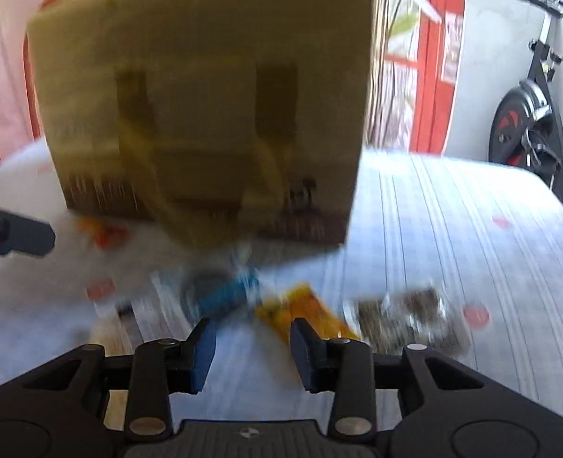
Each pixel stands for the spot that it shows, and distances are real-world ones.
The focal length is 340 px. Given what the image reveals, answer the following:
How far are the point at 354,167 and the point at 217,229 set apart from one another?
11.0 centimetres

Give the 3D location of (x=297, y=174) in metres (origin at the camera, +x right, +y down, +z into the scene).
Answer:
(0.012, -0.039, 0.253)

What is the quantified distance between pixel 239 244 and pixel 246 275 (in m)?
0.06

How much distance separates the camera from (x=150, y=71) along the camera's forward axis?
219mm

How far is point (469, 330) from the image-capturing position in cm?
21.9

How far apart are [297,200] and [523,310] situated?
0.21m

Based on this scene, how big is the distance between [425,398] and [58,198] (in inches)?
16.45

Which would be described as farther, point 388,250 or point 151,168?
point 388,250

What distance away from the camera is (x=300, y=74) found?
210mm

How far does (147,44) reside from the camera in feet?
0.68

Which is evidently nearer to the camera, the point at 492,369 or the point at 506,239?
the point at 492,369

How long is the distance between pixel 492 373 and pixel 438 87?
1.982ft

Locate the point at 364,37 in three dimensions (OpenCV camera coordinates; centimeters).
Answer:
(5.4, -11.9, 19.2)

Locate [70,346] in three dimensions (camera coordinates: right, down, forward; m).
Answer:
(-0.141, 0.080, 0.196)

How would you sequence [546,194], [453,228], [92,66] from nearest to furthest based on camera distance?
[92,66] → [453,228] → [546,194]

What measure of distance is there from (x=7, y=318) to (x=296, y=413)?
0.754ft

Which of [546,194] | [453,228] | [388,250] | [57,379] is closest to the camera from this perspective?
[57,379]

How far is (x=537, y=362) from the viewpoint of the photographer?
188 millimetres

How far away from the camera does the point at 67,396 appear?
0.182 ft

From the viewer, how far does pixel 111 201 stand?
11.90 inches

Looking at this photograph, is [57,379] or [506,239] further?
[506,239]

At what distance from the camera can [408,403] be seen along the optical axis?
0.07 m

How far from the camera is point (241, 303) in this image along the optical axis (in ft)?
0.74
